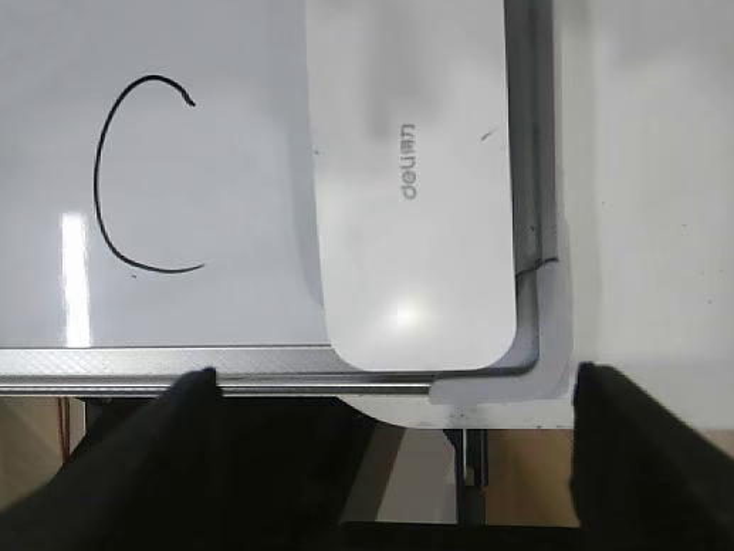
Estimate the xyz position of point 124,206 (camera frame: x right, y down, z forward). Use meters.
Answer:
(-0.091, -0.026, 0.269)

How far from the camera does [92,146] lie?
0.268 metres

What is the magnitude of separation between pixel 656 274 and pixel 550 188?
0.169ft

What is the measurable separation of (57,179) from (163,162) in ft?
0.142

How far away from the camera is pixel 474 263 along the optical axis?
21.6 centimetres

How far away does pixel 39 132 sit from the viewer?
272mm

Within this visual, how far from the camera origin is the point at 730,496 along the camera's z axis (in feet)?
0.253

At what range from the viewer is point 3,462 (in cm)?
115.0

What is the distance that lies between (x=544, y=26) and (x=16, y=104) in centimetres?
19.8

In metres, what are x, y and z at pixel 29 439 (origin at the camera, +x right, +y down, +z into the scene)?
(-0.529, 0.257, 1.134)

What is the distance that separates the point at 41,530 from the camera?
0.248 feet

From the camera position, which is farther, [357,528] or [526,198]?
[357,528]

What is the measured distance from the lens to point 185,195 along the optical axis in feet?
0.865

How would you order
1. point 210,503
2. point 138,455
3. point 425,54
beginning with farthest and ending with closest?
point 425,54 > point 210,503 > point 138,455

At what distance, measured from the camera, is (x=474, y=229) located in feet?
0.700

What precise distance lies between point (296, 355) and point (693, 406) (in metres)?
0.147

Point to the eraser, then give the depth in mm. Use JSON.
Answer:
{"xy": [411, 165], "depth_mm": 214}

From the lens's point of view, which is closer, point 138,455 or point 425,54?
point 138,455
